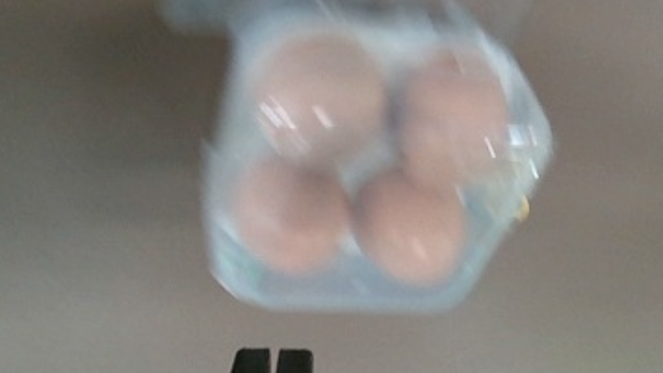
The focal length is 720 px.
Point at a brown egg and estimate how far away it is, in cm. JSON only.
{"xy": [411, 229], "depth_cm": 24.8}
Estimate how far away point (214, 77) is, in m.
0.27
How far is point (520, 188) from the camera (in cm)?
26.2
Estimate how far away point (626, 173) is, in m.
0.35
